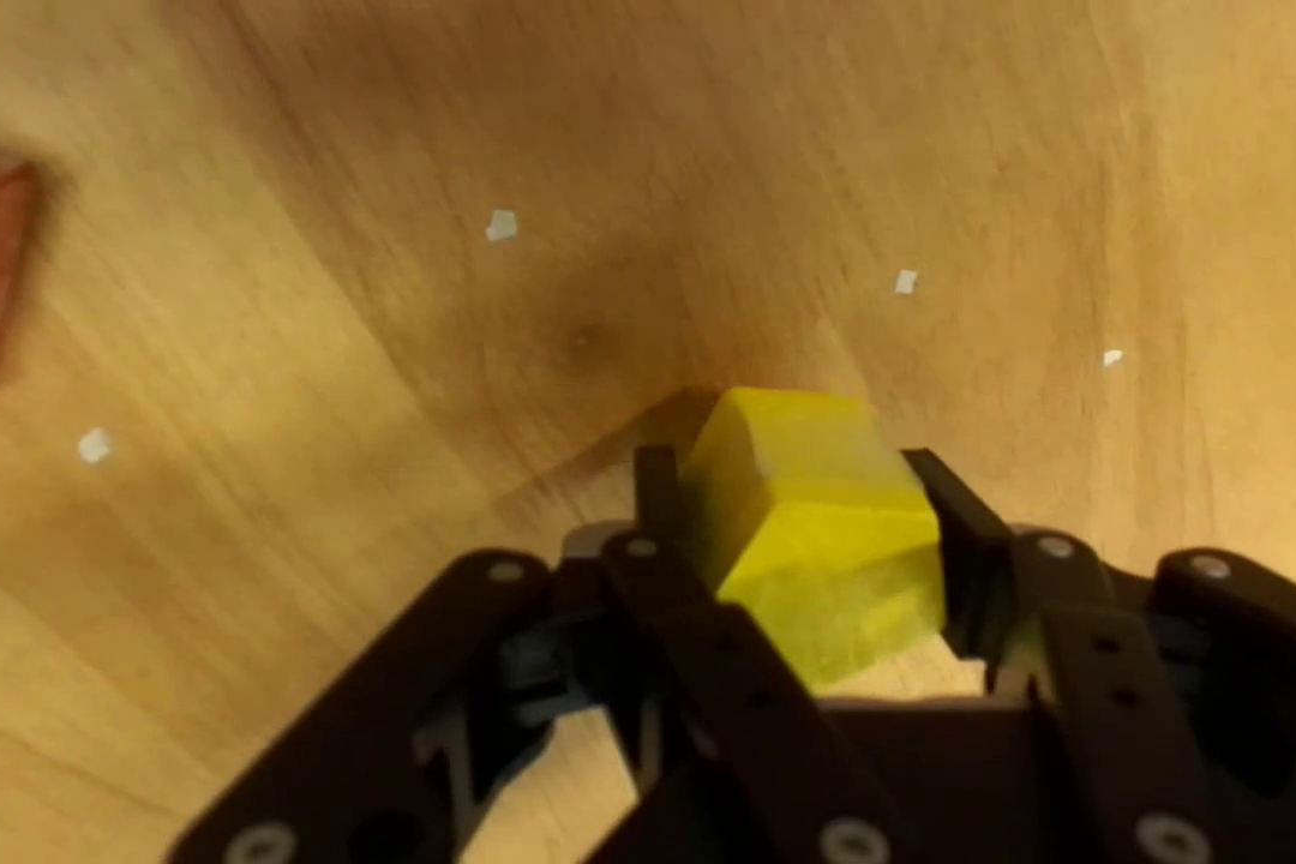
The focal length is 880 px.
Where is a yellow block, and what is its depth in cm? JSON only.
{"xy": [815, 535], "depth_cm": 13.0}
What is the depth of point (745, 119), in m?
0.169
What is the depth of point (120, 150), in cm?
14.4
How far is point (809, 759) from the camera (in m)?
0.076
